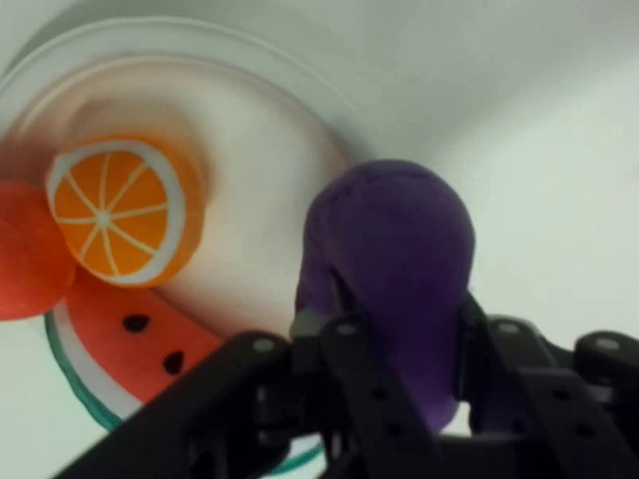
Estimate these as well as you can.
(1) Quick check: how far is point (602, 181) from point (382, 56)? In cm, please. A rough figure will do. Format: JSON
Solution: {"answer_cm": 9}
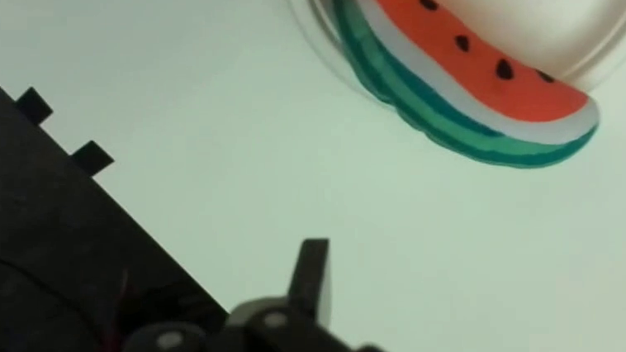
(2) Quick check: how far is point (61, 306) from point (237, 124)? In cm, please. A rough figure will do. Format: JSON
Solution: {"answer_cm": 156}
